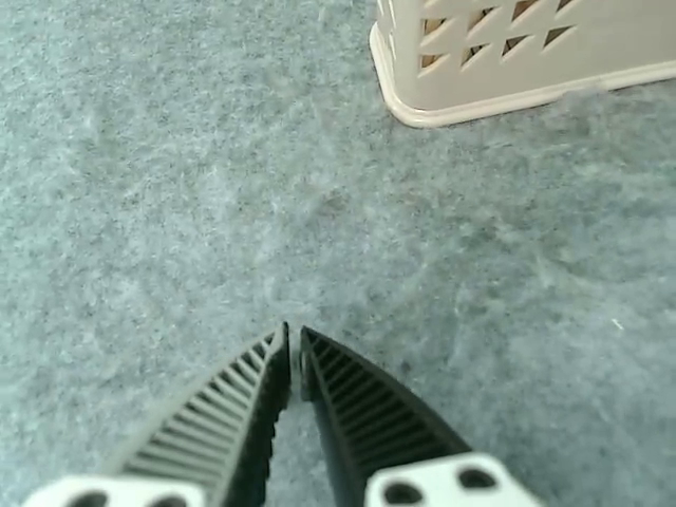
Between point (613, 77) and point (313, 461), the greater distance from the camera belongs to point (613, 77).
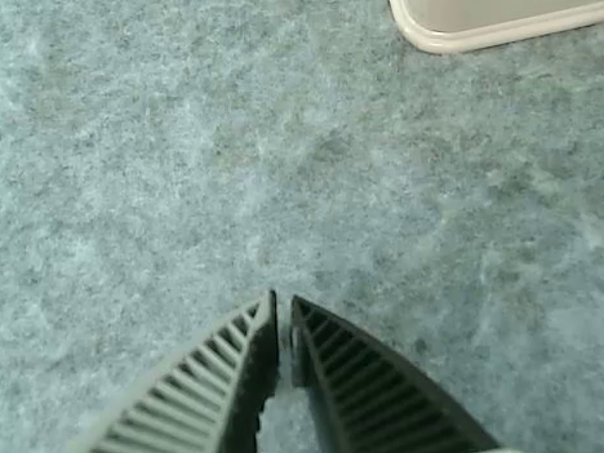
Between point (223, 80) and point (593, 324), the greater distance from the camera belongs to point (223, 80).
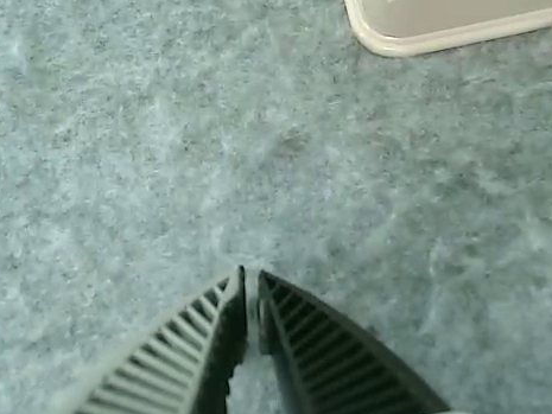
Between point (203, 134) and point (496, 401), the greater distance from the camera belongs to point (203, 134).
